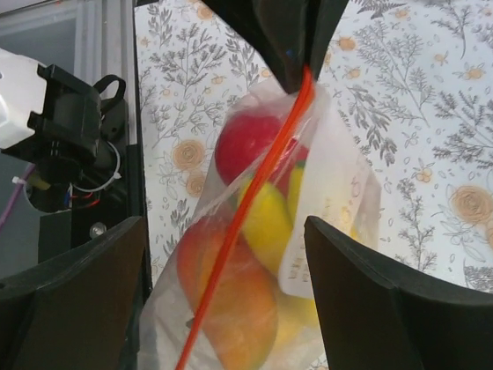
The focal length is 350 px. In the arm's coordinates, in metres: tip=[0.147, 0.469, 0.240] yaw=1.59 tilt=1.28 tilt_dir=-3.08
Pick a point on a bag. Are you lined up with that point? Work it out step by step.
Bag: at (246, 308)
Where the gripper would land, going straight down: (257, 284)
Gap right in the image ≈ 0.002 m
Gap up in the image ≈ -0.031 m
Image right, in the arm's axes = (cos(yaw), sin(yaw)) = (cos(1.59), sin(1.59)) = (-0.019, 1.000)
Image up, in the arm's axes = (-sin(yaw), cos(yaw)) = (-1.000, -0.019)
Move = gap right × image right + gap up × image up = 0.002 × (-0.019, 1.000) + (-0.031) × (-1.000, -0.019) = (0.031, 0.003) m
Goal = tip + move = (0.147, 0.469) + (0.031, 0.003) = (0.178, 0.472) m
Distance to move = √(0.031² + 0.003²) = 0.031 m
Lined up (within 0.02 m)? 0.031 ≥ 0.02, so no
